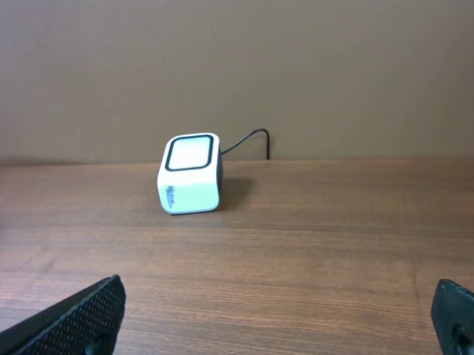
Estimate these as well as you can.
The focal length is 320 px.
The lateral move that lines the hand up with the small white barcode scanner is 133 millimetres left.
The forward distance from the fingertips along the approach axis to the small white barcode scanner is 359 millimetres.
